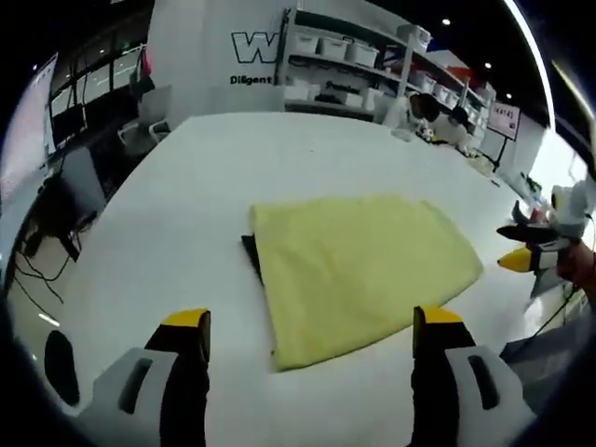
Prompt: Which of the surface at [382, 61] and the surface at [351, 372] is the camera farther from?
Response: Looks like the surface at [382, 61].

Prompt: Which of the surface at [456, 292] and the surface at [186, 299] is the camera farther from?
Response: Looks like the surface at [456, 292].

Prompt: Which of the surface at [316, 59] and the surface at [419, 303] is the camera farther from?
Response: Looks like the surface at [316, 59].

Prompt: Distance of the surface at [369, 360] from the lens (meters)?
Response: Estimated at 0.15 meters.

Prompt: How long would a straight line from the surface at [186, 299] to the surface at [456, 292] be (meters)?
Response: I get 0.35 meters.

